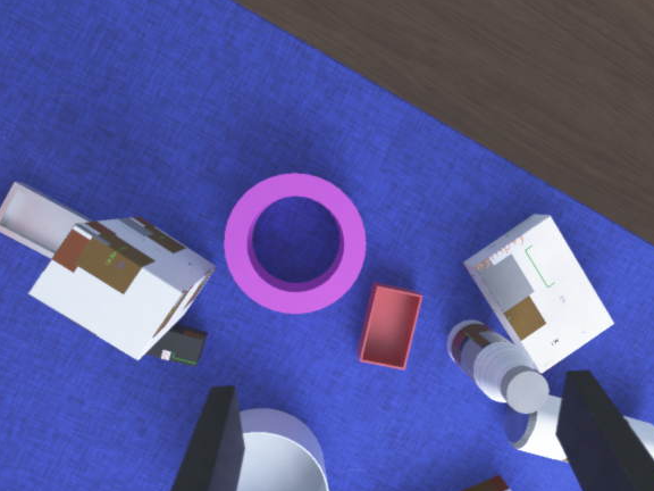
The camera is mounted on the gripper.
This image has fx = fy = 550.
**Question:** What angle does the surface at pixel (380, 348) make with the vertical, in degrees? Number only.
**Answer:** 90

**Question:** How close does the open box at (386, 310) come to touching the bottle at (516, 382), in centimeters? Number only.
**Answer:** 4

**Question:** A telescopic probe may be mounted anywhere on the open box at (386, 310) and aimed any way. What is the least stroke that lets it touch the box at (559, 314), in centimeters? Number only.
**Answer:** 5

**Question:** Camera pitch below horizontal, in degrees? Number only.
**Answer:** 84

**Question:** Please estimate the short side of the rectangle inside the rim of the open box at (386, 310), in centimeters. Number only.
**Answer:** 4

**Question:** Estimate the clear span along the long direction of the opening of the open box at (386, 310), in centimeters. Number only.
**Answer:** 6

